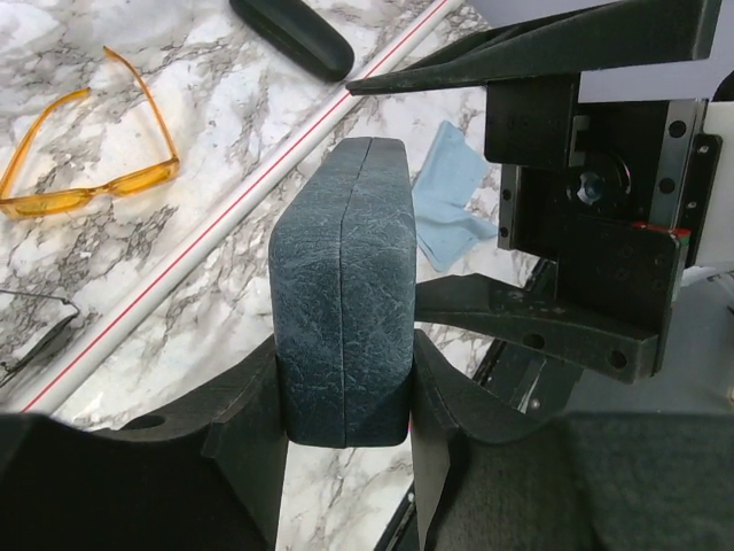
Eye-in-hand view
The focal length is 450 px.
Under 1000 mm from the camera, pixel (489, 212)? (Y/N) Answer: Y
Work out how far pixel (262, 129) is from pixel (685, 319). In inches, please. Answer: 28.9 in
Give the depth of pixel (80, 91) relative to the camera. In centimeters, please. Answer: 42.3 cm
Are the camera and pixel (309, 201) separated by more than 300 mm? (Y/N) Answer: N
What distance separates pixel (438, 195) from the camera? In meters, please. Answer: 0.579 m
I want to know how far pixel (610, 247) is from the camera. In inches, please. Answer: 7.2 in
